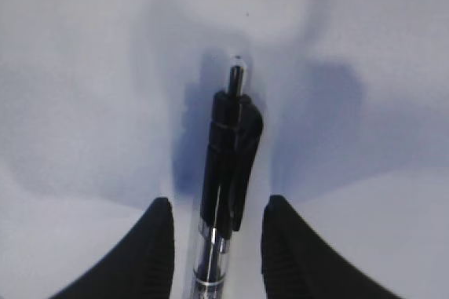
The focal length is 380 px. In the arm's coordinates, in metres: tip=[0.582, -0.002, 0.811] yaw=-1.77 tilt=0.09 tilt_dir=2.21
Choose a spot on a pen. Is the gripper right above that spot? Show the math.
Pen: at (235, 130)
Where the gripper would land: (215, 203)
Error right in the picture ≈ 0.006 m
Error up in the picture ≈ 0.026 m
Picture right, in the arm's axes = (cos(yaw), sin(yaw)) = (cos(-1.77), sin(-1.77)) = (-0.198, -0.980)
Picture up, in the arm's axes = (-sin(yaw), cos(yaw)) = (0.980, -0.198)
Move = error right · picture right + error up · picture up = 0.006 · (-0.198, -0.980) + 0.026 · (0.980, -0.198) = (0.024, -0.011) m
Target = tip + move = (0.582, -0.002) + (0.024, -0.011) = (0.606, -0.013) m
Length of the move = √(0.024² + (-0.011)²) = 0.026 m
Lined up (within 0.02 m)? 0.026 ≥ 0.02, so no
